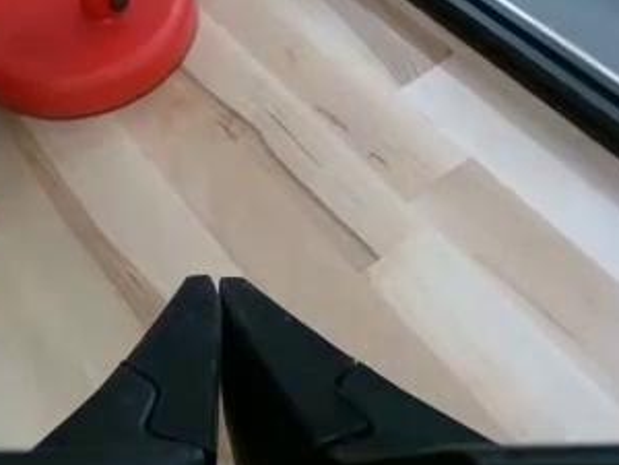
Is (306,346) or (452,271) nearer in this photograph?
(306,346)

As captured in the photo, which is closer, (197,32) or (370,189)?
(370,189)

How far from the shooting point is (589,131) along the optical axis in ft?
1.23

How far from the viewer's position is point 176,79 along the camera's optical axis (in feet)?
1.26

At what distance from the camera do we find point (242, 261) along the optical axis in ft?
1.10

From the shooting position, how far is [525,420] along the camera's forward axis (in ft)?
1.02

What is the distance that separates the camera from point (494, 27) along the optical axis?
1.262 feet

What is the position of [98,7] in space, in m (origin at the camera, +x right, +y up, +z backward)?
(-0.119, 0.128, -0.363)

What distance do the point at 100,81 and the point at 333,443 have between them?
1.092ft

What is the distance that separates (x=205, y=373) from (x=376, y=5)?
376 millimetres

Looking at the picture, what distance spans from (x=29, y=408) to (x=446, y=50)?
29.4 cm

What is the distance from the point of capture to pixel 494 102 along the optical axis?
384 millimetres

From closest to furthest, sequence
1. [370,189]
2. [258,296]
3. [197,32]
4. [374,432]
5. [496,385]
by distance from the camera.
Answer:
[374,432] → [258,296] → [496,385] → [370,189] → [197,32]

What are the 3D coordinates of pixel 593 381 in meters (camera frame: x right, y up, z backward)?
(0.118, -0.063, -0.322)

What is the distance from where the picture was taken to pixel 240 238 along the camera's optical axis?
1.117 feet

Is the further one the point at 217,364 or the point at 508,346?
the point at 508,346

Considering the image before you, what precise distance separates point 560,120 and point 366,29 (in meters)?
0.12

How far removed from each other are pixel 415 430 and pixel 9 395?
28.0 cm

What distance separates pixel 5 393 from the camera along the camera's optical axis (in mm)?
297

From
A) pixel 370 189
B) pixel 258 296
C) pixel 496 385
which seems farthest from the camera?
pixel 370 189

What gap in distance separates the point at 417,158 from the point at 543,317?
9.7cm

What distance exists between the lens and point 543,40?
0.39 metres

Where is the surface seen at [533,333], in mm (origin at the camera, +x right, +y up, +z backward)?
(97, -45, -328)
